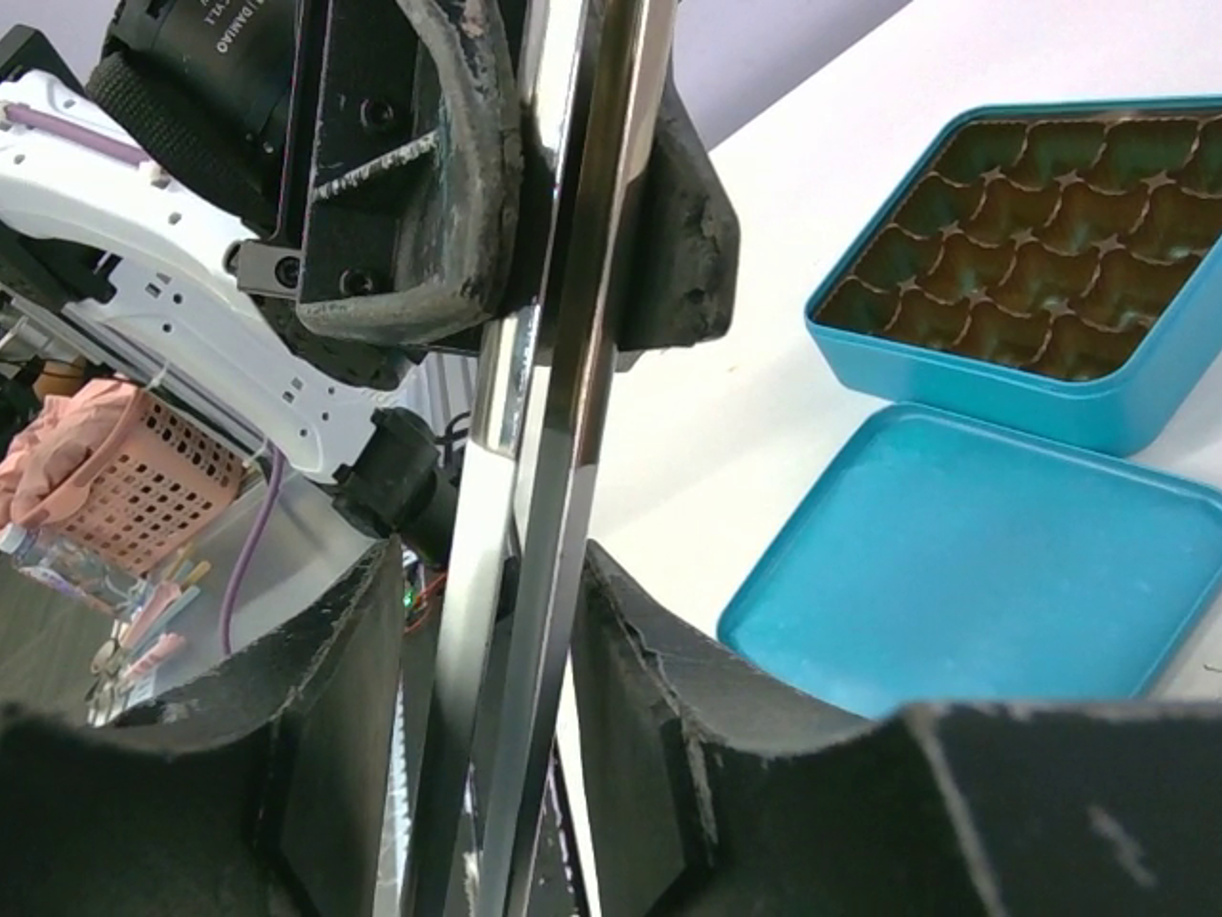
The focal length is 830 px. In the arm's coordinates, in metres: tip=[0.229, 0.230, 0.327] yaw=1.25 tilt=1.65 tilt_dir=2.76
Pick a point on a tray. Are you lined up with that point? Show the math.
Tray: at (993, 564)
Going straight down, the gripper lands: below the image
Offset right in the image ≈ 0.078 m
Offset up in the image ≈ 0.155 m
Image right, in the arm's axes = (cos(yaw), sin(yaw)) = (cos(1.25), sin(1.25)) = (0.315, 0.949)
Image up, in the arm's axes = (-sin(yaw), cos(yaw)) = (-0.949, 0.315)
Move = offset right × image right + offset up × image up = 0.078 × (0.315, 0.949) + 0.155 × (-0.949, 0.315) = (-0.123, 0.123) m
Target = tip + move = (0.229, 0.230) + (-0.123, 0.123) = (0.106, 0.353) m
Distance to move = √((-0.123)² + 0.123²) = 0.174 m
Lined up (within 0.02 m)? 0.174 ≥ 0.02, so no
